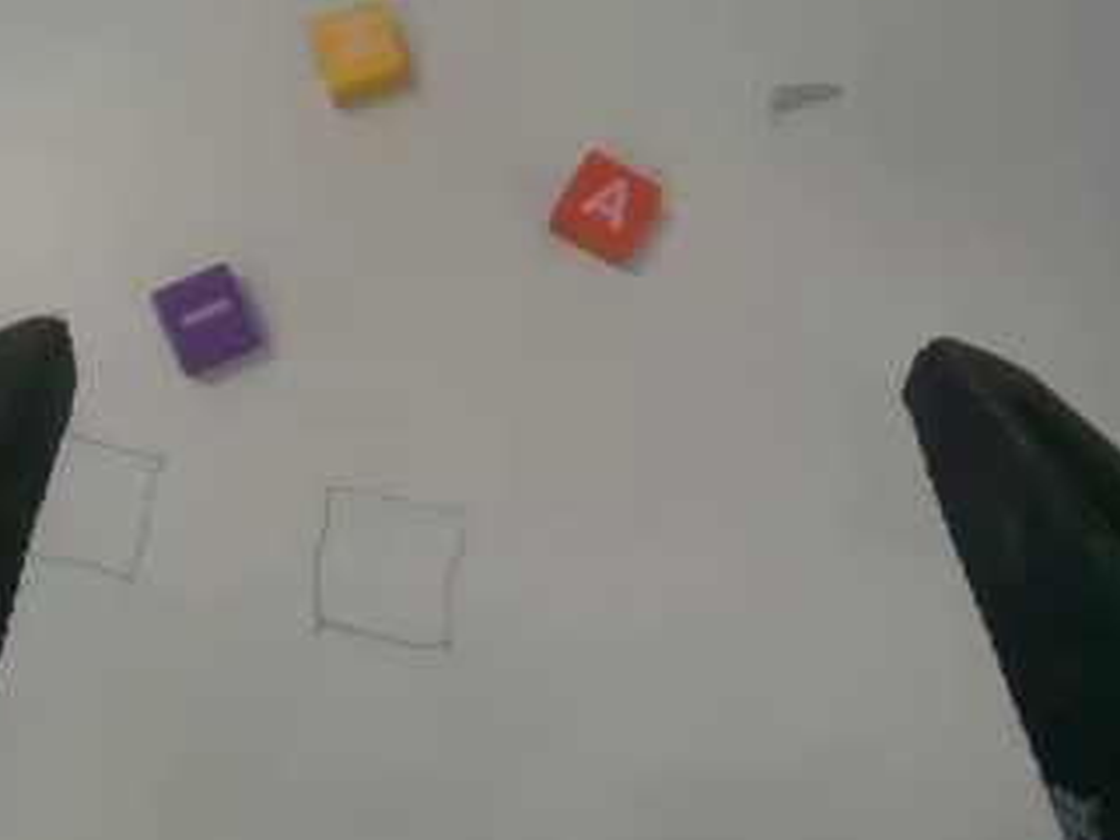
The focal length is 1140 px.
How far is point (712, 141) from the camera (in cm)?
42.6
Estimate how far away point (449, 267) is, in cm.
41.7
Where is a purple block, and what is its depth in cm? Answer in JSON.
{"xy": [204, 309], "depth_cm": 39.7}
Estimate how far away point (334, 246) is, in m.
0.42
